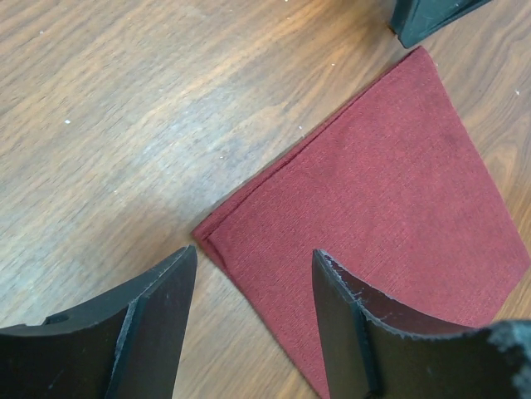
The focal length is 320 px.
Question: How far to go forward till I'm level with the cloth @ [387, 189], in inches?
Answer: 4.4 inches in the pointing direction.

